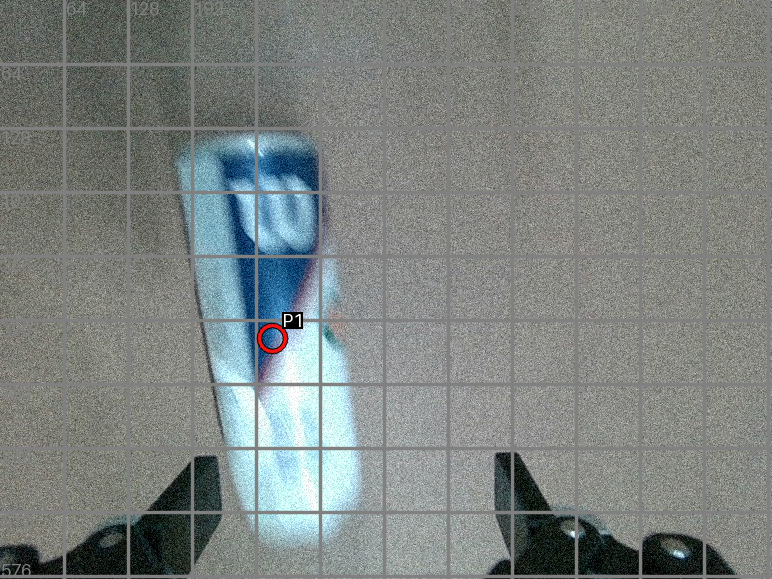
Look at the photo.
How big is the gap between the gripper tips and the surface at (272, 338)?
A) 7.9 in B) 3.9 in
B) 3.9 in
